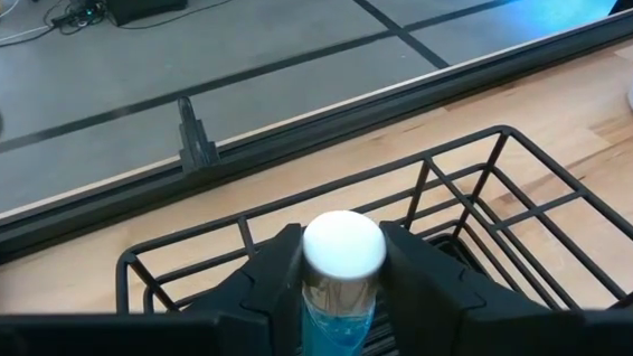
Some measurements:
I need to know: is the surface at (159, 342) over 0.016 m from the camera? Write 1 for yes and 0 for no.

1

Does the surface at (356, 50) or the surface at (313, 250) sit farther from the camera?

the surface at (356, 50)

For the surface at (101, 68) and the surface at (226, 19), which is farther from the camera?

the surface at (226, 19)

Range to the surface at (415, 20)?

2.22 m

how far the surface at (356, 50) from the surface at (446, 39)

0.53 m

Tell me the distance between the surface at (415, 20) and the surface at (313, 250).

2.43 m

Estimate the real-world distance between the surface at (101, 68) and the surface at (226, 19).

0.81 m

